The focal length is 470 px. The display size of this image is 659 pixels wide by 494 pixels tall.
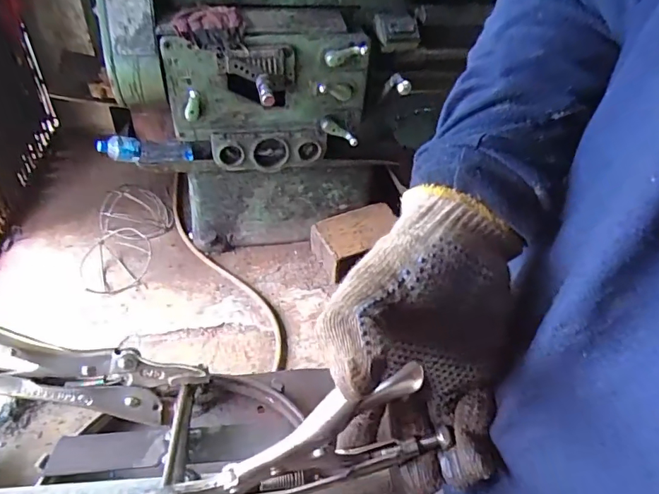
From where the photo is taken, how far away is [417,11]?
1343mm

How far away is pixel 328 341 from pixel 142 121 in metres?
1.606

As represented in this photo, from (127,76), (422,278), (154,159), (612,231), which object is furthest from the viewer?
(154,159)

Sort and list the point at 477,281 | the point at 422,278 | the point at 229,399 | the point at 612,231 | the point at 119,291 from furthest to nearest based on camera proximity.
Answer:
the point at 119,291
the point at 229,399
the point at 477,281
the point at 422,278
the point at 612,231

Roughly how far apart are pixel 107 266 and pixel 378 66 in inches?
43.74

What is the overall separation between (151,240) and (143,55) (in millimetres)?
703

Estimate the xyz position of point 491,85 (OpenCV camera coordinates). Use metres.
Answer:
(0.097, -0.097, 0.281)

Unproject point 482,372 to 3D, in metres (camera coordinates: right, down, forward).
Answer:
(0.086, 0.072, 0.265)

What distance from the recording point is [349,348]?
7.68 inches

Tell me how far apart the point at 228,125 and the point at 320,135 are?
0.878ft

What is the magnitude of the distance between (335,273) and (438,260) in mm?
1326

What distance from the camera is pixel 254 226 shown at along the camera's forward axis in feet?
5.577

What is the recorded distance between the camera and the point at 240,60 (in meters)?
1.186

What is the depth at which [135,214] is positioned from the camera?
1733mm

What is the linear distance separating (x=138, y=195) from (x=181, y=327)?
590mm

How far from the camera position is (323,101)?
132.0 centimetres

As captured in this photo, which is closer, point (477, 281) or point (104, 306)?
point (477, 281)

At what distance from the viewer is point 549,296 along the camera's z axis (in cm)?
27.2

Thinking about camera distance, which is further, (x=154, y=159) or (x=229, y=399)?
(x=154, y=159)

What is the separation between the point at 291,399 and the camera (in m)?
0.405

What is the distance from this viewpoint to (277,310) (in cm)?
153.8

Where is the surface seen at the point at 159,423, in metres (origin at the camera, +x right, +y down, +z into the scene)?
(-0.117, 0.123, 0.322)
